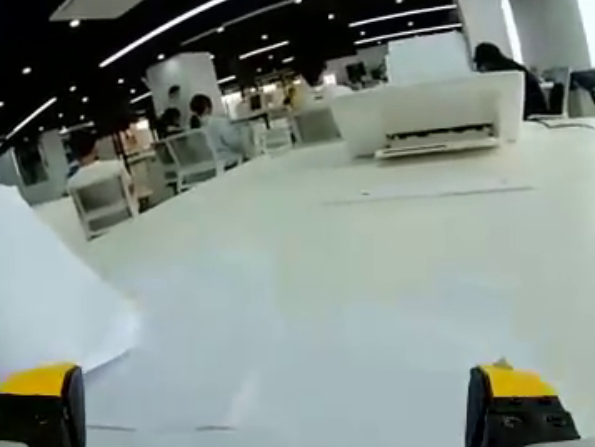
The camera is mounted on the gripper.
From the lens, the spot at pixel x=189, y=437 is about 15.3 centimetres away.
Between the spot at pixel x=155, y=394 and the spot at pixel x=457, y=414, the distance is 17.3 centimetres.
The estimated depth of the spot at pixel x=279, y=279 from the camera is 31.1 centimetres.
